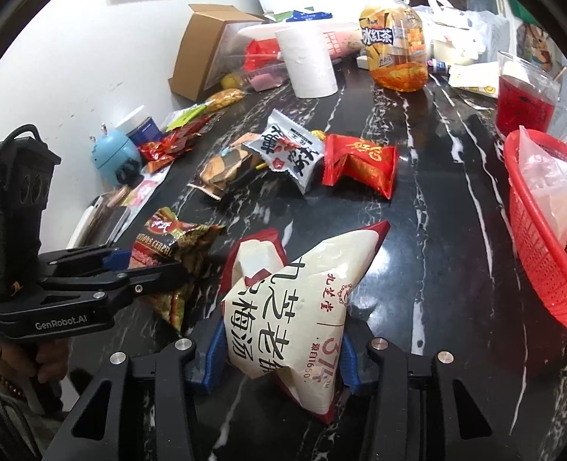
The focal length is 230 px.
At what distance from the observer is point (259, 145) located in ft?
0.629

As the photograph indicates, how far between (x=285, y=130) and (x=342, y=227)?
101 millimetres

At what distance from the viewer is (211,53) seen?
0.385m

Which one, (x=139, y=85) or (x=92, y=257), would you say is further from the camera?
(x=139, y=85)

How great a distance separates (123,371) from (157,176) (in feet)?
1.091

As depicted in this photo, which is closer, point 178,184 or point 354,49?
point 178,184

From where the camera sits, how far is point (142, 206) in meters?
0.284

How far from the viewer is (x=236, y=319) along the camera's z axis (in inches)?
3.53

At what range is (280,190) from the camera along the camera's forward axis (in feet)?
0.690

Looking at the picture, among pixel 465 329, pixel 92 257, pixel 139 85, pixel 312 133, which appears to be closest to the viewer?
pixel 465 329

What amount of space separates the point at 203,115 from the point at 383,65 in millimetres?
350

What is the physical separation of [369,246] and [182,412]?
0.298 feet

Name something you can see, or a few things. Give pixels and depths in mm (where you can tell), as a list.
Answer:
- box [200, 53]: 383 mm
- basket [530, 253]

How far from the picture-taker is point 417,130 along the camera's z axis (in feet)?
0.695

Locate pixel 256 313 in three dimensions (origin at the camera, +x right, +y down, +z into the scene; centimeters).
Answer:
(-1.1, 3.3, 8.7)

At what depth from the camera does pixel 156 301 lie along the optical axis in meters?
0.137

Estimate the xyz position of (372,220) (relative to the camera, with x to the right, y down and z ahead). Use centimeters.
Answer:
(6.5, -0.8, 16.0)

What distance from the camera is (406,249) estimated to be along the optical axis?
0.453 feet
